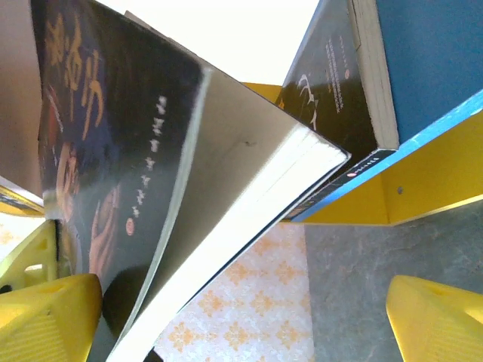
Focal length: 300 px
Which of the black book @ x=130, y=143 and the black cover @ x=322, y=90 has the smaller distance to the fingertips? The black book.
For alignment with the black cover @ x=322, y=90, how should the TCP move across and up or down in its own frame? 0.062 m right / 0.032 m up.
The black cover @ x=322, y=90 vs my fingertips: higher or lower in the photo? Higher.
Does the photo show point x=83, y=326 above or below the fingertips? Below.
